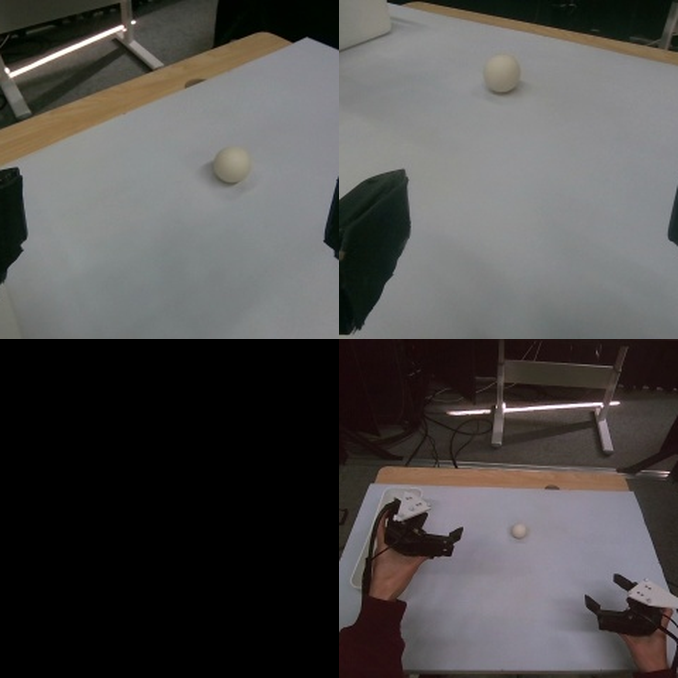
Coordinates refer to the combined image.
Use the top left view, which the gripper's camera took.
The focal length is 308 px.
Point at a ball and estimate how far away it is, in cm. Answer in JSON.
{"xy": [232, 164], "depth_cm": 32.6}
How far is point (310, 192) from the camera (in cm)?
33.7
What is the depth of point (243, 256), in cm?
29.0
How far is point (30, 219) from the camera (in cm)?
32.3
